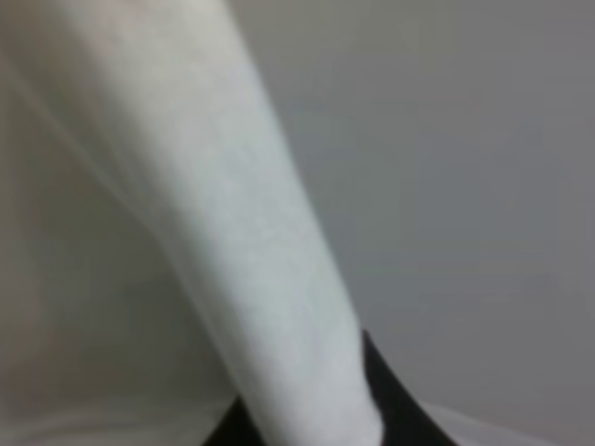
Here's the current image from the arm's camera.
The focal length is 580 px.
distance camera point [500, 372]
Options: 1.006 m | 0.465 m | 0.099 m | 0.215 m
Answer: 0.465 m
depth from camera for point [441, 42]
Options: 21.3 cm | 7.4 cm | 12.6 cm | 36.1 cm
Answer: 36.1 cm
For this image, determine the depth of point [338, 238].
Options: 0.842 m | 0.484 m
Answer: 0.484 m
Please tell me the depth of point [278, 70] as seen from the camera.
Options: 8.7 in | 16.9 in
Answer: 16.9 in
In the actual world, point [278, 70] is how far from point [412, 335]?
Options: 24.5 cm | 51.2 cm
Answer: 24.5 cm
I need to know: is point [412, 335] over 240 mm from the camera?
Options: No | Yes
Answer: Yes
